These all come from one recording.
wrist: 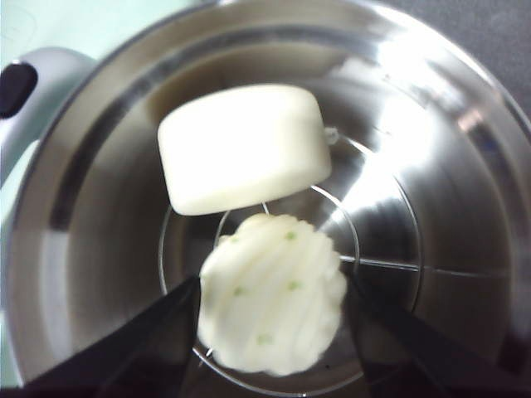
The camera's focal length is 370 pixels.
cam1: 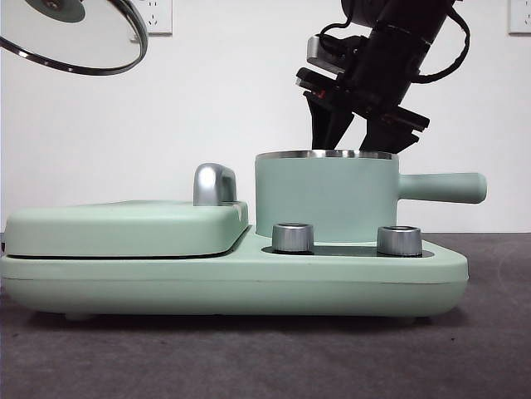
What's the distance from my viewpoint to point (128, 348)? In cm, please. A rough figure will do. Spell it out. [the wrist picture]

Eight centimetres

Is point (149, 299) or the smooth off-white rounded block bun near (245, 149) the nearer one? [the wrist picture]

The smooth off-white rounded block bun near (245, 149)

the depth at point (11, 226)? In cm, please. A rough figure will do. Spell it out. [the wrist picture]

Eleven centimetres

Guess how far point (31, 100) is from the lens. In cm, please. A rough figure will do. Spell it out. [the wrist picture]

Fourteen centimetres

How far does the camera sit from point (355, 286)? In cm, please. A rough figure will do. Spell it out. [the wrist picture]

Eleven centimetres

